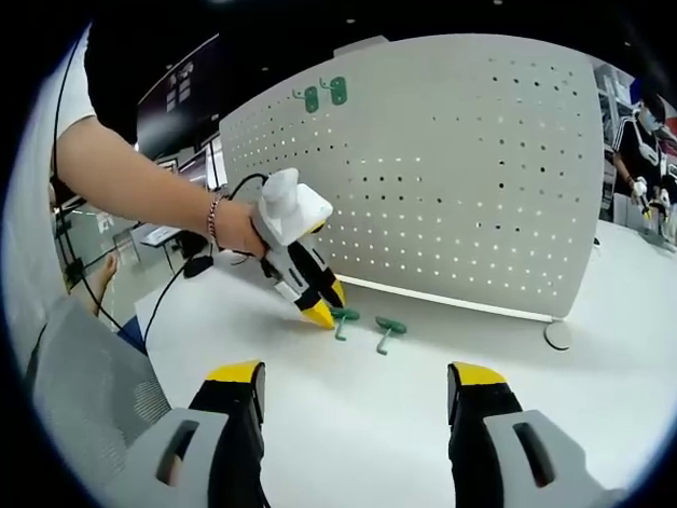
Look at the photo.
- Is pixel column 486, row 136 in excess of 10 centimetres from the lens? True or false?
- true
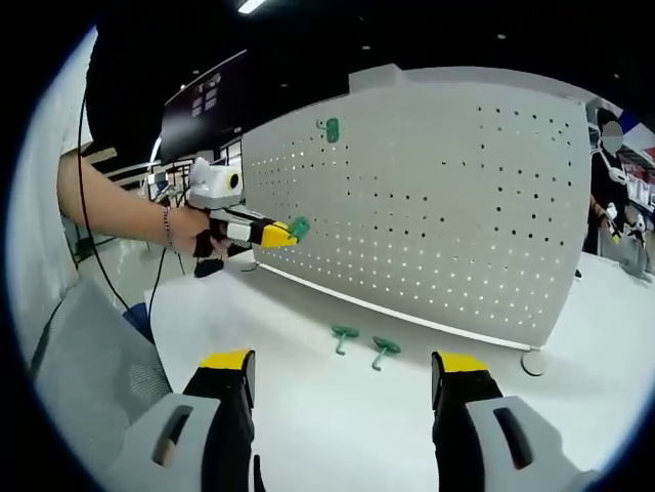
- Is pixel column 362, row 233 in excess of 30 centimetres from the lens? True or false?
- true
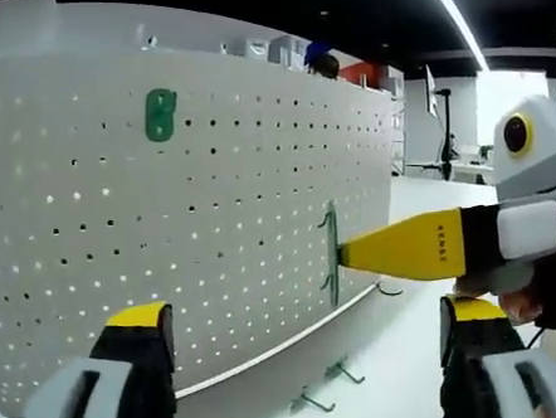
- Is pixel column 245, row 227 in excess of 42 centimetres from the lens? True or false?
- false
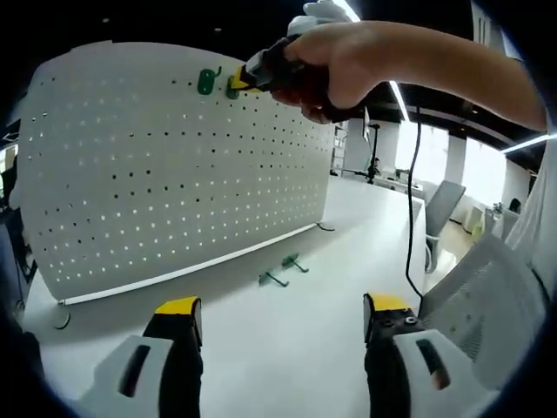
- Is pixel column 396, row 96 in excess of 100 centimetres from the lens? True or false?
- true
